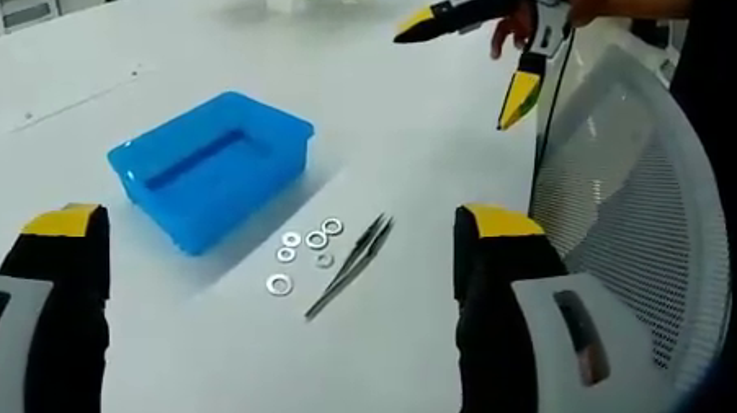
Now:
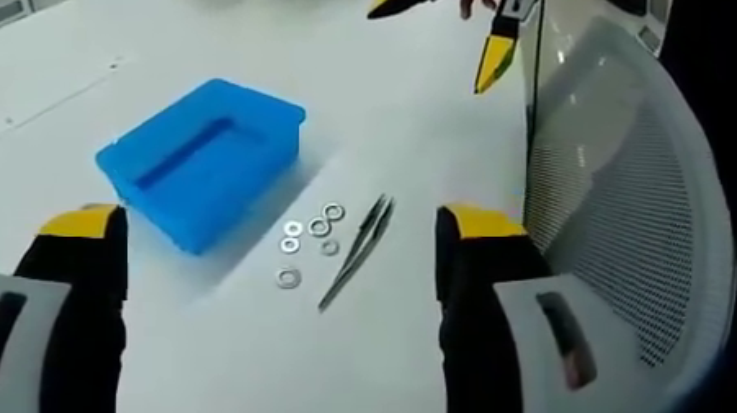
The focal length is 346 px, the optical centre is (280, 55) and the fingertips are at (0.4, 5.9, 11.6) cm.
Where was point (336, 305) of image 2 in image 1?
[324, 315]
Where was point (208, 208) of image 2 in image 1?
[211, 212]
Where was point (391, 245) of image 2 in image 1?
[387, 260]
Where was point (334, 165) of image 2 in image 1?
[339, 181]
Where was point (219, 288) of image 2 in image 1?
[215, 289]
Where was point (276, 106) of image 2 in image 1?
[287, 121]
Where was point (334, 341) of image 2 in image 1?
[322, 349]
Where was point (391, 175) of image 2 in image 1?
[395, 195]
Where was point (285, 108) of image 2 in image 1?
[294, 123]
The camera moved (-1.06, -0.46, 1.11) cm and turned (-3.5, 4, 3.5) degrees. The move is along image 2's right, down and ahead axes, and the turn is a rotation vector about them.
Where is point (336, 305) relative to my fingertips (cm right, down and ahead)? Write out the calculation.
Match in image 1: (324, 315)
Lens distortion: too large to triangulate
Depth by eye ≈ 19.3 cm
Right of the camera ≈ 3.9 cm
Down from the camera ≈ 17.4 cm
From the fingertips = (right, down, depth) − fingertips = (3.9, 17.4, 19.3) − (0.4, 5.9, 11.6) = (3.5, 11.5, 7.7) cm
Between the fingers? no
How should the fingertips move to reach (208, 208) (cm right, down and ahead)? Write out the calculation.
Match in image 1: (211, 212)
Lens distortion: too large to triangulate
Depth by eye ≈ 22.8 cm
Right of the camera ≈ -5.2 cm
Down from the camera ≈ 11.0 cm
From the fingertips = (right, down, depth) − fingertips = (-5.2, 11.0, 22.8) − (0.4, 5.9, 11.6) = (-5.6, 5.1, 11.2) cm
Between the fingers? no
